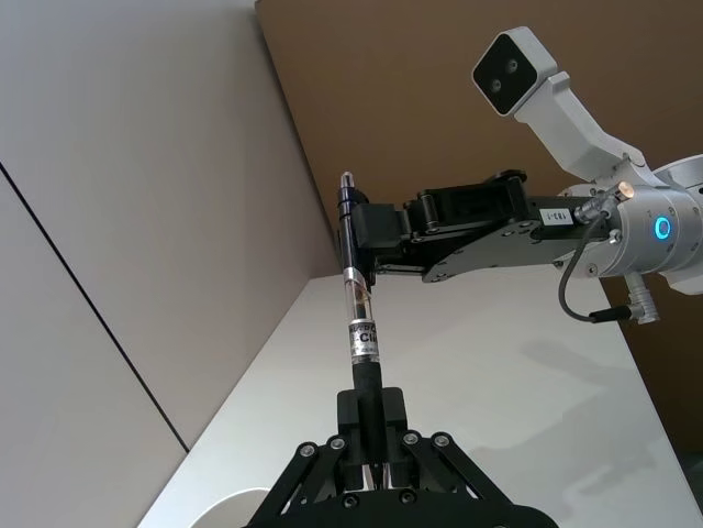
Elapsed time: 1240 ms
Work out how far the pen at 360,330 is from the surface at 291,267. I need it in cm. 70.4 cm
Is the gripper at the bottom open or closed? Closed on an object
I need to know: is the surface at 425,410 nearer the camera than the pen at 360,330 is? No
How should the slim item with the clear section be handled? Grip gently and avoid bending it
depth from camera for the surface at 398,447
I need it in cm. 15.3 cm
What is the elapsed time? The elapsed time is 1240 ms.
What's the depth to the surface at 250,74 in cm? 82.9 cm
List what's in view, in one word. Robot, pen, cable, wall, table
